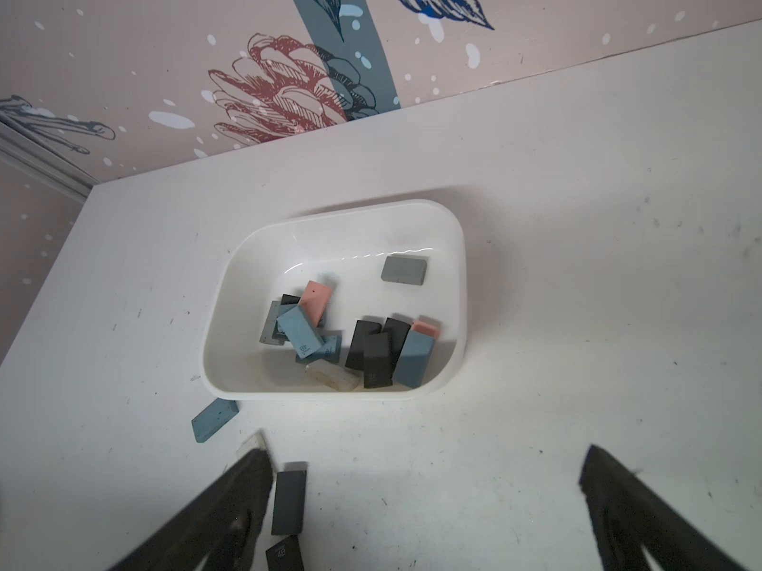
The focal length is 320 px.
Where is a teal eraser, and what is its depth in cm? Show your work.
Pixel: (294, 322)
Opposite edges: (286, 311), (312, 353)
Size in the image = √((312 - 286)² + (353 - 311)²) = 49 px
True size ≈ 4.5 cm
Depth = focal length × true size / size in the image = 320 × 4.5 / 49 = 29.4 cm
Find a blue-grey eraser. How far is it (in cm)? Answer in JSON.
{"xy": [220, 411], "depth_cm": 33.0}
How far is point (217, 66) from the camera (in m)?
0.438
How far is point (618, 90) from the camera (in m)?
0.365
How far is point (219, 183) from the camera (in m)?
0.495
